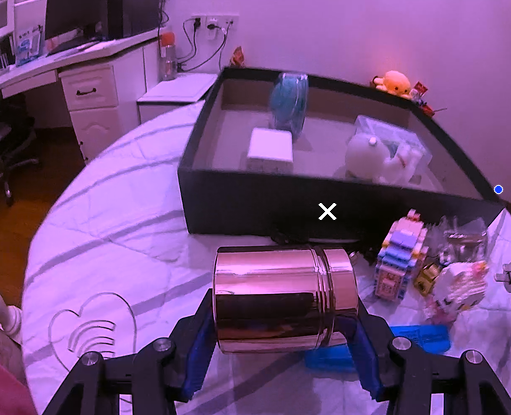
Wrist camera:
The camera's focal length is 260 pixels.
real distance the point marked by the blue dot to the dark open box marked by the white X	92.3in
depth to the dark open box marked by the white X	6.4in
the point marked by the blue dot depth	56.7in
